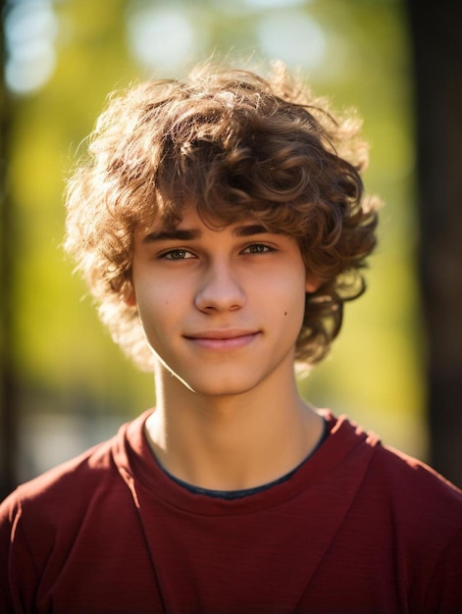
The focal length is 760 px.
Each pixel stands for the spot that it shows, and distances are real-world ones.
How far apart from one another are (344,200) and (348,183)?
0.10m

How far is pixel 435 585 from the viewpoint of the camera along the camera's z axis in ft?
7.13

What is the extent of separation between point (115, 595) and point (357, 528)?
29.4 inches

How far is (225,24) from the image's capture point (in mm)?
7805

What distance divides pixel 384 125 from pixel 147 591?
6.74m

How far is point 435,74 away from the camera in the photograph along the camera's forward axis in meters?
4.79

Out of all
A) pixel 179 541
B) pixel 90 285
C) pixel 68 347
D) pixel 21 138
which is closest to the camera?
pixel 179 541

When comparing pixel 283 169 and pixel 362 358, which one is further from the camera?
pixel 362 358

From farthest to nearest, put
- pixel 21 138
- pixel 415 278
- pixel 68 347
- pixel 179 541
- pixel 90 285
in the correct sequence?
pixel 68 347
pixel 21 138
pixel 415 278
pixel 90 285
pixel 179 541

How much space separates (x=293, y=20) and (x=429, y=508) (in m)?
6.29

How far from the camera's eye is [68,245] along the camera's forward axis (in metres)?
2.83

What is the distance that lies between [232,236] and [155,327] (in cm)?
35

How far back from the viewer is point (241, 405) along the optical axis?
238 cm

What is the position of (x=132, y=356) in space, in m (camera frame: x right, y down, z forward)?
(-0.40, 0.20, 3.13)

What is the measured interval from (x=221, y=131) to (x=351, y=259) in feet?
2.56

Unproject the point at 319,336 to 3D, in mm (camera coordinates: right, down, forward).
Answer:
(345, 117, 2992)

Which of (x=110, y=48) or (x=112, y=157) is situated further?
(x=110, y=48)

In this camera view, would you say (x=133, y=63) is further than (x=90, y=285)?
Yes

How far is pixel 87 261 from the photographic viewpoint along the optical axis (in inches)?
111

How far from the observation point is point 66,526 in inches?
93.9

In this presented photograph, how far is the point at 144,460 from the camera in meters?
2.44

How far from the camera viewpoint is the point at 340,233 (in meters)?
2.57

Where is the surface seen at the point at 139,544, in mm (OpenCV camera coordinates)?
(-276, 721, 2316)
